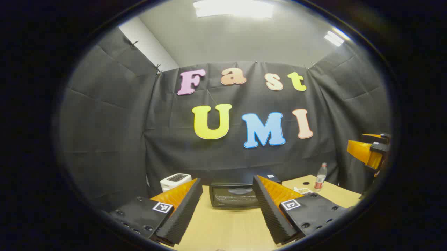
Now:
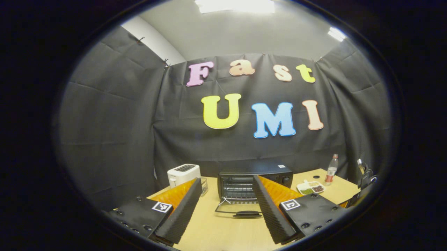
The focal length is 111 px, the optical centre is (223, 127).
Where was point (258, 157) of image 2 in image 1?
[248, 166]
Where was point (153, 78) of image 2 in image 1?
[145, 85]
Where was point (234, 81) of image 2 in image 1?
[225, 91]
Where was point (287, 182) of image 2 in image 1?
hidden
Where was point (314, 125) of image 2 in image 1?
[303, 134]
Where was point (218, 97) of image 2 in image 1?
[208, 107]
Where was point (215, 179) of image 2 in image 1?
[207, 188]
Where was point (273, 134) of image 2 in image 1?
[263, 143]
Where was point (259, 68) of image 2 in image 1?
[251, 77]
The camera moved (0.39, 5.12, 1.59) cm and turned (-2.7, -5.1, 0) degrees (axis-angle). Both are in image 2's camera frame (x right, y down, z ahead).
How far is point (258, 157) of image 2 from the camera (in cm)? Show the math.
In image 1: (248, 166)
Lens distortion: too large to triangulate
Estimated depth ~ 82.1 cm
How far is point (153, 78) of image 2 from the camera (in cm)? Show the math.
In image 1: (145, 85)
Lens distortion: too large to triangulate
Estimated depth ~ 98.3 cm
